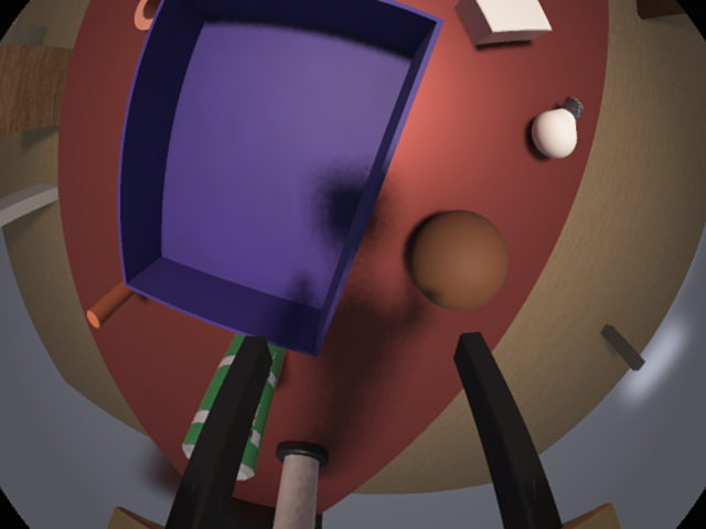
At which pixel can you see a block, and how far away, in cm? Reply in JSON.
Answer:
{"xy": [501, 23], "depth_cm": 9.3}

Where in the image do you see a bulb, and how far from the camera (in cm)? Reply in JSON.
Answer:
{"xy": [557, 129], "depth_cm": 12.0}

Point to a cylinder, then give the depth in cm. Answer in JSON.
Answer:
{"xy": [109, 304], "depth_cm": 15.4}

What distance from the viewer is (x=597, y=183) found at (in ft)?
3.310

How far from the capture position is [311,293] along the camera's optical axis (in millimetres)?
210

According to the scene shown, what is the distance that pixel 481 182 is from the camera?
171mm

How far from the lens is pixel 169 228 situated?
184 millimetres

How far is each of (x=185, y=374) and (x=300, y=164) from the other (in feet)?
0.992

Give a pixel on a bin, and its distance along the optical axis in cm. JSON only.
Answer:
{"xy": [263, 154], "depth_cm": 16.1}

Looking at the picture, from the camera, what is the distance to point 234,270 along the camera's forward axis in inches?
7.91

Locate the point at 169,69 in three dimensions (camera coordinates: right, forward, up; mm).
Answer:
(-126, 110, 133)

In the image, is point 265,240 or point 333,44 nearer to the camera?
point 333,44

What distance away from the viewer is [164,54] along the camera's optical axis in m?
0.097

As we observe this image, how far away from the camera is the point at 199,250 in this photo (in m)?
0.193

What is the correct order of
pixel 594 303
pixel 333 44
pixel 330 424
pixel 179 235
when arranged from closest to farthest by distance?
pixel 333 44 < pixel 179 235 < pixel 330 424 < pixel 594 303

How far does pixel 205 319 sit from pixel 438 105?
0.718 feet

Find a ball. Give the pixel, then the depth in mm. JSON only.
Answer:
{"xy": [459, 260], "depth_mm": 132}

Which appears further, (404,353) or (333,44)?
(404,353)

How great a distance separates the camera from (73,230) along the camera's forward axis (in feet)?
0.599

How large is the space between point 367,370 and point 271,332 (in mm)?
127

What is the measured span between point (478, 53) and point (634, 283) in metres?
2.728

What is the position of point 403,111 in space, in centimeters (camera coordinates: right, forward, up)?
(2.3, 10.5, 7.1)
